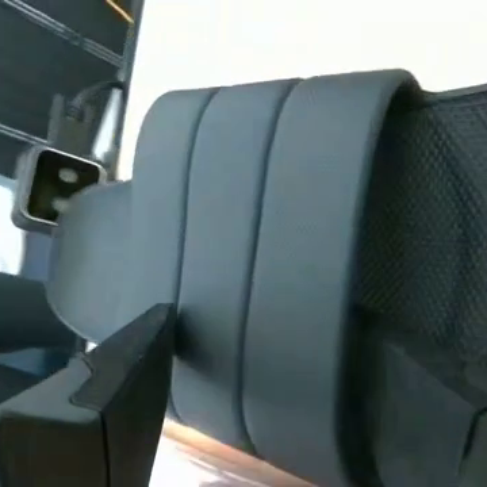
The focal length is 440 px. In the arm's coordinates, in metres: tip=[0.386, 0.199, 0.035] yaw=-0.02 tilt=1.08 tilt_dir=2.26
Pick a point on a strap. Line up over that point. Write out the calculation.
Strap: pixel (319, 257)
Where the gripper would land: (253, 319)
Gap right in the picture ≈ 0.029 m
Gap up in the picture ≈ 0.006 m
Picture right, in the arm's axes = (cos(yaw), sin(yaw)) = (cos(-0.02), sin(-0.02)) = (1.000, -0.020)
Picture up, in the arm's axes = (-sin(yaw), cos(yaw)) = (0.020, 1.000)
Move = gap right × picture right + gap up × picture up = 0.029 × (1.000, -0.020) + 0.006 × (0.020, 1.000) = (0.029, 0.005) m
New position = tip + move = (0.386, 0.199) + (0.029, 0.005) = (0.415, 0.204) m
Length of the move = √(0.029² + 0.005²) = 0.029 m
Already lined up (within 0.02 m)? 0.029 ≥ 0.02, so no
